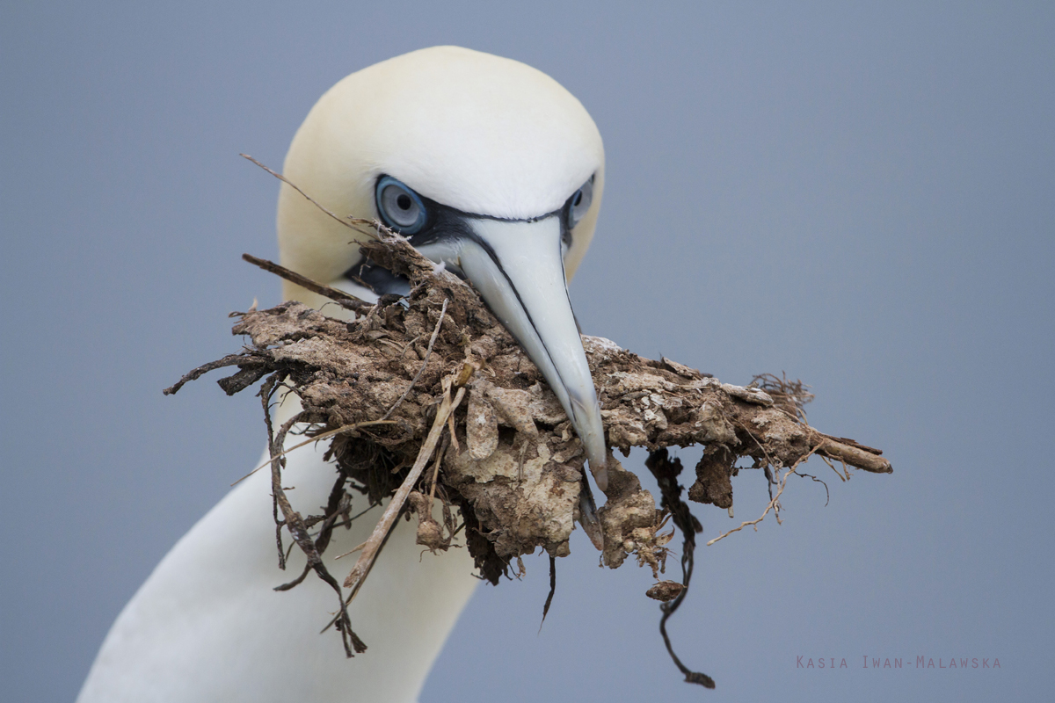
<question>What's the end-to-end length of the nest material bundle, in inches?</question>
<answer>Probably 6.9 inches.</answer>
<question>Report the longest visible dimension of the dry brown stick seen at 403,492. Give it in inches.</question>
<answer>Somewhere around 2.3 inches.</answer>
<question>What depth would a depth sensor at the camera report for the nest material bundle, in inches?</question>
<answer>Depth: 12.6 inches.</answer>
